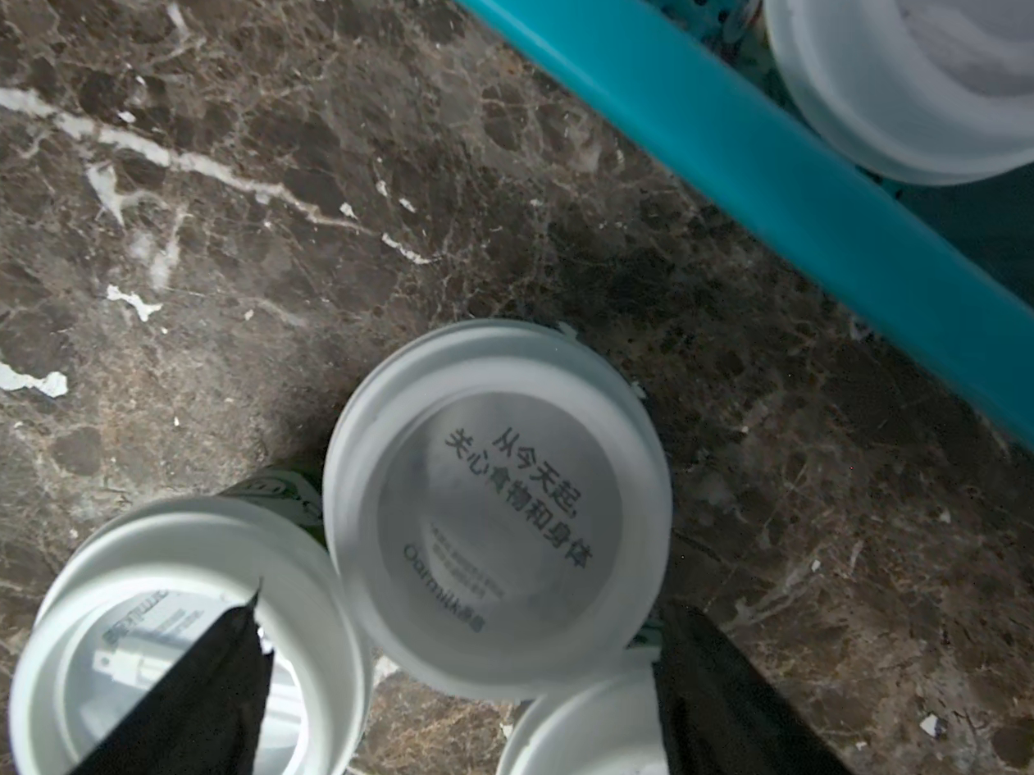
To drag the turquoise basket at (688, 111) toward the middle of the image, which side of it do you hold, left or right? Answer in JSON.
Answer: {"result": "left"}
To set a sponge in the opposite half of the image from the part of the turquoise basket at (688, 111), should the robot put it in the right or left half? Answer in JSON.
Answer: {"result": "left"}
